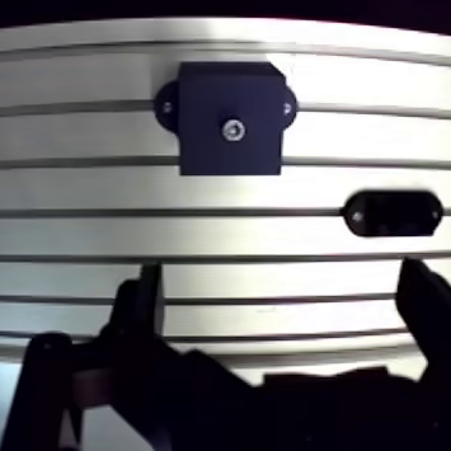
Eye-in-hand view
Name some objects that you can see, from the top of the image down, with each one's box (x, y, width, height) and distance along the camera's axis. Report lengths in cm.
dark blue block: [155, 62, 142, 113], 32.7 cm
silver bolt: [222, 119, 24, 23], 33.7 cm
black oval plastic part: [343, 191, 100, 47], 43.1 cm

